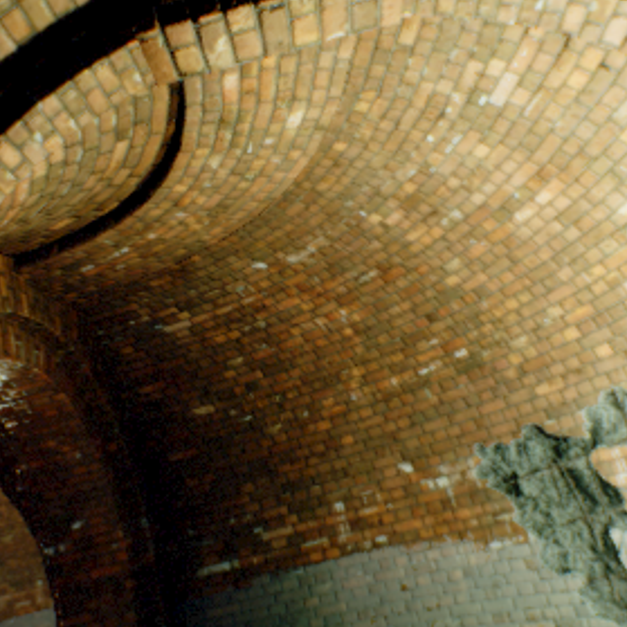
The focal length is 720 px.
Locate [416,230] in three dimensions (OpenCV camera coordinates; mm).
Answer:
(711, -579, 5080)

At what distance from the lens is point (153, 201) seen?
433 cm

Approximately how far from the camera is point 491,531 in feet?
19.0

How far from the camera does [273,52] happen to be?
3063 mm

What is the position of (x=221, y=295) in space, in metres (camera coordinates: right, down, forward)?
(-0.78, -0.15, 5.93)

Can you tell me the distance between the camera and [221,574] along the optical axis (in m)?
6.70

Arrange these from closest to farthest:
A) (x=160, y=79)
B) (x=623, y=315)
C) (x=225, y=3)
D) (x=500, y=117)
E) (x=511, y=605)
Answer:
(x=225, y=3) < (x=160, y=79) < (x=500, y=117) < (x=623, y=315) < (x=511, y=605)

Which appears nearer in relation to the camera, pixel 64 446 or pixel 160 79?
pixel 160 79

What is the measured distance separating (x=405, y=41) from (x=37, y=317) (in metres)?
3.15

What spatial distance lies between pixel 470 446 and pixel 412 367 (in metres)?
0.78

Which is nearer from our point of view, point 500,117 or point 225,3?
point 225,3

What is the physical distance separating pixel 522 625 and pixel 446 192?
3.40 m

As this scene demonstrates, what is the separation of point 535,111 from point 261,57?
5.09 feet

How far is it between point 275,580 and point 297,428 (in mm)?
1426

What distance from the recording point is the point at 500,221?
4708mm

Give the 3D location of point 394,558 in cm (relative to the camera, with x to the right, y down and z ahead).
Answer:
(68, 212, 624)

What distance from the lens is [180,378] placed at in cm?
653

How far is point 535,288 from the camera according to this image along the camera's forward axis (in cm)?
494

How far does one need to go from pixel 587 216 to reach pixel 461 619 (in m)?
3.49

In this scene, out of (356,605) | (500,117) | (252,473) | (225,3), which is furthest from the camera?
(252,473)

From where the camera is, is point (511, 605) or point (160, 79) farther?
point (511, 605)

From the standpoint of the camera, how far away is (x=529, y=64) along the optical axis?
3.53m

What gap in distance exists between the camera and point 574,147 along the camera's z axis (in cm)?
390
